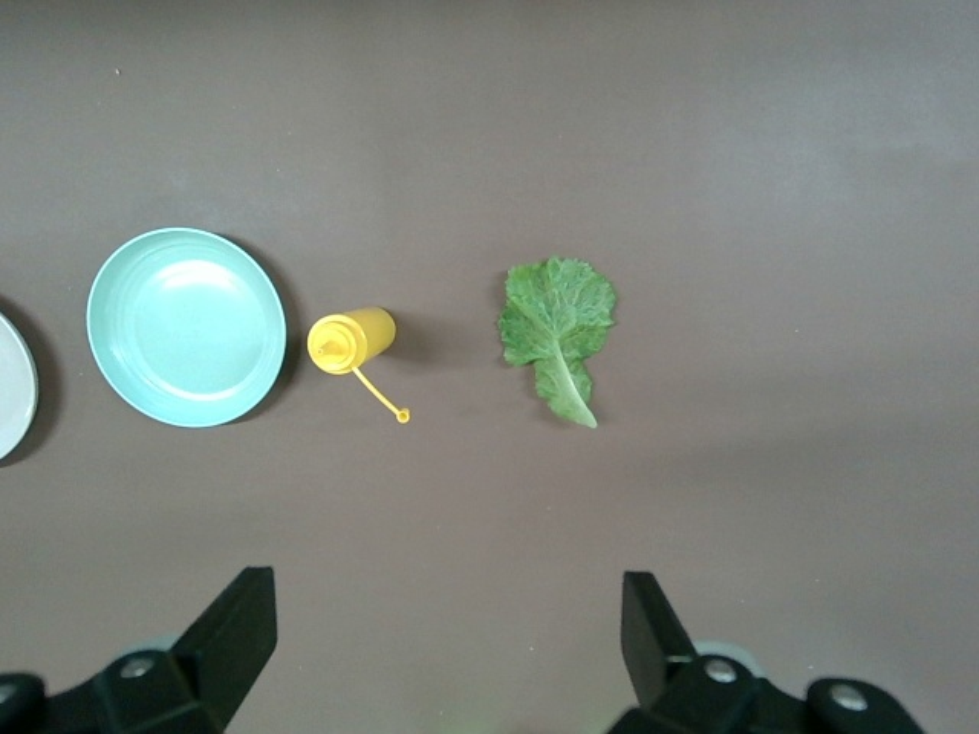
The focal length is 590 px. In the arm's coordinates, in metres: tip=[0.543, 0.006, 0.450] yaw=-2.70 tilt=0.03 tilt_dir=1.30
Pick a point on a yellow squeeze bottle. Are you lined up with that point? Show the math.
Yellow squeeze bottle: pixel (344, 340)
Where the gripper would land: (488, 365)
Gap right in the picture ≈ -0.107 m
Gap up in the picture ≈ 0.042 m
Picture right, in the arm's axes = (cos(yaw), sin(yaw)) = (cos(-2.70), sin(-2.70)) = (-0.904, -0.427)
Picture up, in the arm's axes = (-sin(yaw), cos(yaw)) = (0.427, -0.904)
Move = gap right × picture right + gap up × picture up = -0.107 × (-0.904, -0.427) + 0.042 × (0.427, -0.904) = (0.115, 0.008) m
Target = tip + move = (0.543, 0.006) + (0.115, 0.008) = (0.658, 0.014) m
Distance to move = √(0.115² + 0.008²) = 0.115 m
Lined up (within 0.02 m)? 0.115 ≥ 0.02, so no
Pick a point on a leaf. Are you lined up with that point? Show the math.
Leaf: pixel (556, 320)
Where the gripper would land: (488, 365)
Gap right in the picture ≈ 0.067 m
Gap up in the picture ≈ 0.047 m
Picture right, in the arm's axes = (cos(yaw), sin(yaw)) = (cos(-2.70), sin(-2.70)) = (-0.904, -0.427)
Picture up, in the arm's axes = (-sin(yaw), cos(yaw)) = (0.427, -0.904)
Move = gap right × picture right + gap up × picture up = 0.067 × (-0.904, -0.427) + 0.047 × (0.427, -0.904) = (-0.040, -0.071) m
Target = tip + move = (0.543, 0.006) + (-0.040, -0.071) = (0.503, -0.065) m
Distance to move = √((-0.040)² + (-0.071)²) = 0.081 m
Lined up (within 0.02 m)? 0.081 ≥ 0.02, so no
